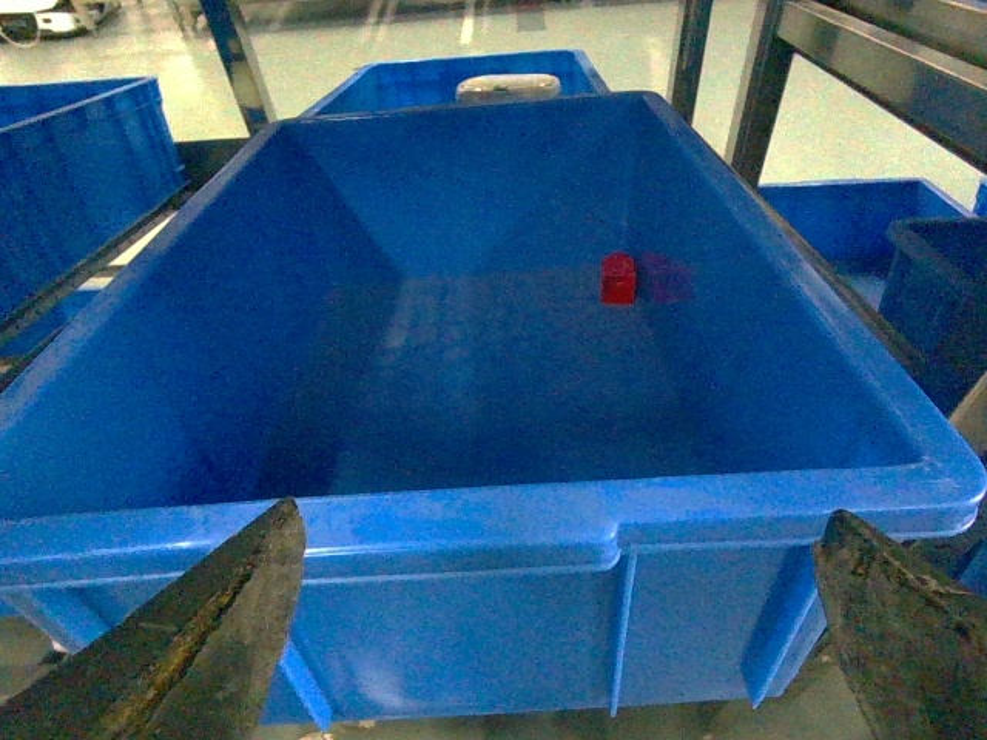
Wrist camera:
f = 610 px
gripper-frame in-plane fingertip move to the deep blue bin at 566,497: Right 0.9 centimetres, down 5.4 centimetres.
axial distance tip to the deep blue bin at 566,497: 6.8 centimetres.
